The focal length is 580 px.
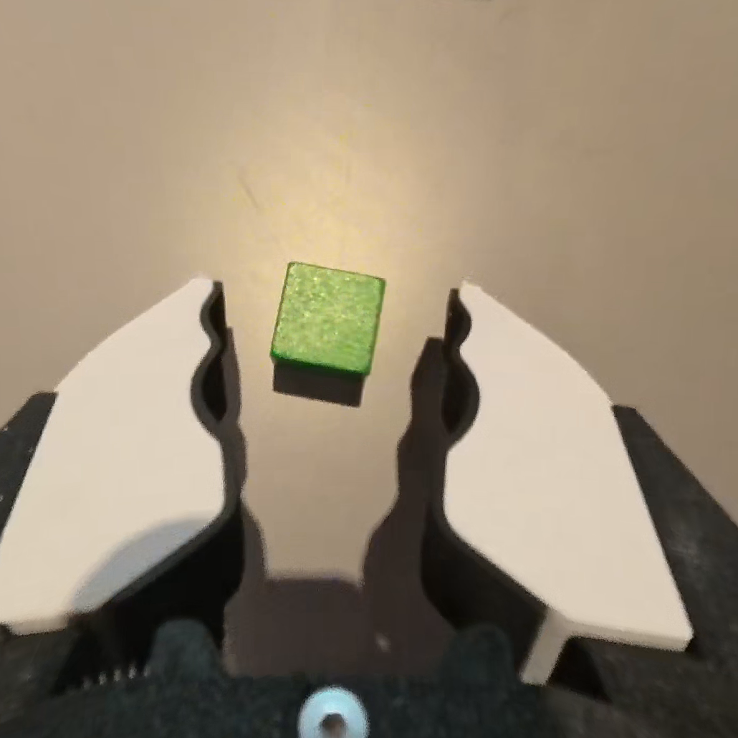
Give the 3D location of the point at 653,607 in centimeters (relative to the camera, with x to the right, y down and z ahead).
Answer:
(3.1, 2.6, 6.7)

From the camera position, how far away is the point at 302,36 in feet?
0.573

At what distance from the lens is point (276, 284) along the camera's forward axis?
0.167 m

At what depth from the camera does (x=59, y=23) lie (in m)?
0.166

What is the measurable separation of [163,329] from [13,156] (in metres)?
0.105

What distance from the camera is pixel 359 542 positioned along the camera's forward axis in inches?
6.41

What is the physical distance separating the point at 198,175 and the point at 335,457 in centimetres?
9.3

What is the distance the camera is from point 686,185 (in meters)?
0.184

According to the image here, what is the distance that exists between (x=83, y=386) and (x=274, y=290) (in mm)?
83

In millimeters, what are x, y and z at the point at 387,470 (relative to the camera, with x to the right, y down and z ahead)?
(4, 27, 166)

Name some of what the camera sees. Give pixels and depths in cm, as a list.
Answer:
- small green cube [327, 327]: 14.2 cm

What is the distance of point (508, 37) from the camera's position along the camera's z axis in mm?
182

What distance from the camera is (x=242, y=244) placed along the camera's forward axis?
167 mm

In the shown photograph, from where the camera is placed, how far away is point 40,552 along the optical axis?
0.067 meters

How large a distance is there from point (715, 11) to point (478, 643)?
0.222 meters
